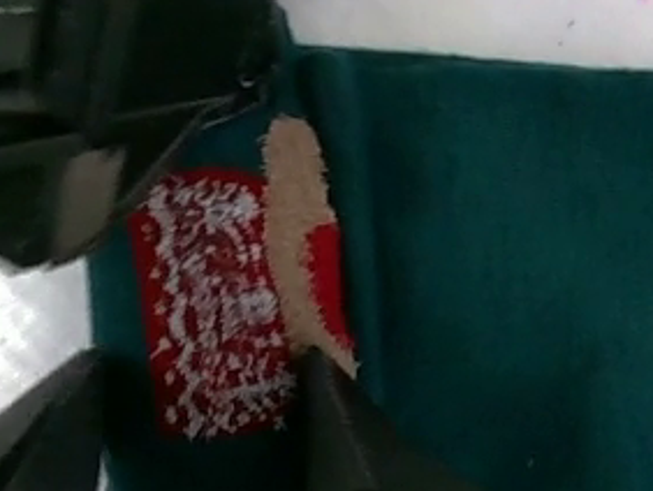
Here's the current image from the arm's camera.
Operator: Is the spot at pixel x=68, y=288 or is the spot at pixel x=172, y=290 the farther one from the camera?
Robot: the spot at pixel x=68, y=288
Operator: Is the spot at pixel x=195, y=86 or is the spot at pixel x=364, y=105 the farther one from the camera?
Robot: the spot at pixel x=364, y=105
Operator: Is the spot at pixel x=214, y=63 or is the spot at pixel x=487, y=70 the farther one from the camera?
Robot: the spot at pixel x=487, y=70
